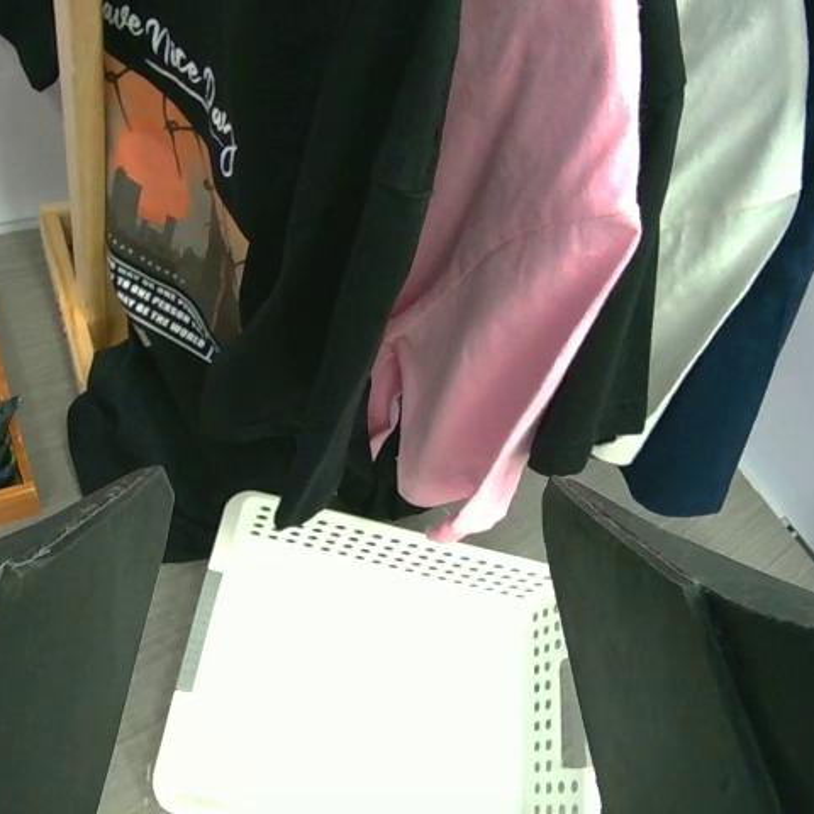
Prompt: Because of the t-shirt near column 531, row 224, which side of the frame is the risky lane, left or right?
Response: right

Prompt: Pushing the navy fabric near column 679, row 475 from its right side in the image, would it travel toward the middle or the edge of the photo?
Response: the middle

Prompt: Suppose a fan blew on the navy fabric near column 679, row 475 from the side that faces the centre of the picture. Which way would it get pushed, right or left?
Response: right

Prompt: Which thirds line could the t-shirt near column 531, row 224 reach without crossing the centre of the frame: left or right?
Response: right

